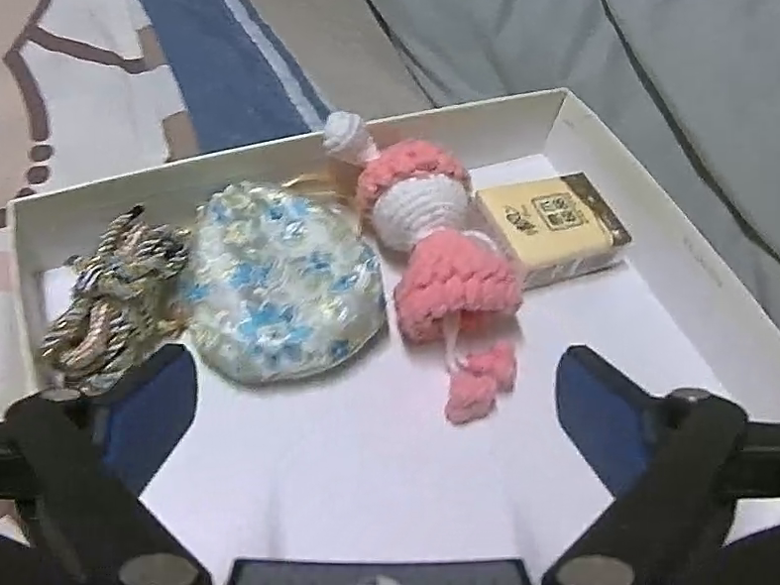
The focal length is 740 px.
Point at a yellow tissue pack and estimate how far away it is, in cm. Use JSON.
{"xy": [553, 232], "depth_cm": 37.4}
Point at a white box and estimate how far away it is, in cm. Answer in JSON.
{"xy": [658, 205], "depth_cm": 38.1}
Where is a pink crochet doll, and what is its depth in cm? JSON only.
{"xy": [439, 257], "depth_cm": 32.5}
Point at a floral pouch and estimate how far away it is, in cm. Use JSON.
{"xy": [285, 296], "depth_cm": 31.6}
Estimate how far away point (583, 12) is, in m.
0.444
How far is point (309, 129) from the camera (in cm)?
44.1
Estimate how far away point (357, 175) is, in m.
0.368
